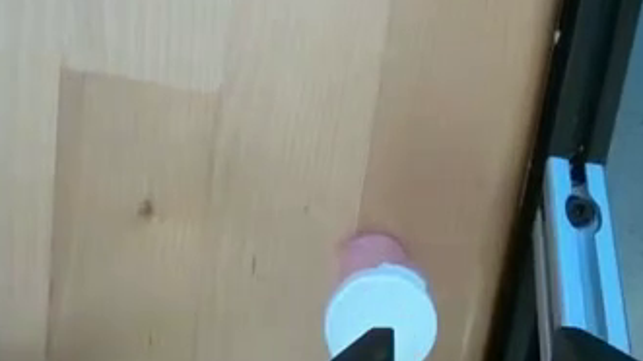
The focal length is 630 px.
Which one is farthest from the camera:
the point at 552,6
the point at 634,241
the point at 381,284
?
the point at 634,241

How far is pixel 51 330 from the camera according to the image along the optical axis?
215 millimetres

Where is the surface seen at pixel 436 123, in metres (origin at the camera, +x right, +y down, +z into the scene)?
(0.037, -0.018, 0.202)

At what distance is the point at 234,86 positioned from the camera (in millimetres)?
203

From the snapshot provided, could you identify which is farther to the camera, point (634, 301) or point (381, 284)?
point (634, 301)

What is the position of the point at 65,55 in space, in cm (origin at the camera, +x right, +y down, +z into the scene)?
(-7.5, -3.6, 20.5)

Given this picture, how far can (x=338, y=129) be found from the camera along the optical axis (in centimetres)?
20.3

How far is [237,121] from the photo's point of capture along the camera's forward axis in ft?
0.67

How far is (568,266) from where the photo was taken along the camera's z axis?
0.579 ft

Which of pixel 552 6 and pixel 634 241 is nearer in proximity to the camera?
pixel 552 6

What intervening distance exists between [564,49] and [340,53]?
0.07 meters

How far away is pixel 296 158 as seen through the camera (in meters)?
0.20

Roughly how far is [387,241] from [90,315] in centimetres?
10.0

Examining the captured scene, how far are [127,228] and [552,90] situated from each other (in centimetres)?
14.3

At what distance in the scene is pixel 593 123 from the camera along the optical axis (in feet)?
0.64

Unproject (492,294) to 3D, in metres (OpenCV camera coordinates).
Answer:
(0.059, 0.039, 0.208)

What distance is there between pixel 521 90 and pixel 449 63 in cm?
2.5

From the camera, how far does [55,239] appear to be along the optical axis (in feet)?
0.69

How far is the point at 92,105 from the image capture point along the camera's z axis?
0.676ft

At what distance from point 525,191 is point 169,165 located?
0.12 m

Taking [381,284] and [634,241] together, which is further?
[634,241]

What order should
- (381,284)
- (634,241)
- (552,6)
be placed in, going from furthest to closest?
(634,241)
(552,6)
(381,284)
